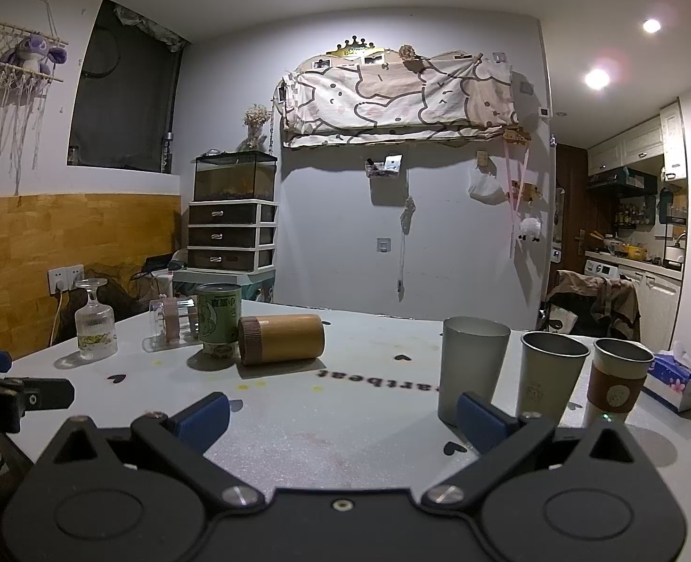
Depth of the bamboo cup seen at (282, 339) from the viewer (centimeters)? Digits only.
48.4
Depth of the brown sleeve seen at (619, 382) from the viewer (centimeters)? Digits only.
28.0
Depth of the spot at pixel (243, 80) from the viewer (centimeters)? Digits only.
143.1
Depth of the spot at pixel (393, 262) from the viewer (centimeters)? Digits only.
138.7
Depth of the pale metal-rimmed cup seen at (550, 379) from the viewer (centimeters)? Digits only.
30.0
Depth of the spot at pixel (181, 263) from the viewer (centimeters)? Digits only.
140.2
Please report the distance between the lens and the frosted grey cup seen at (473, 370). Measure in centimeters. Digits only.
33.1
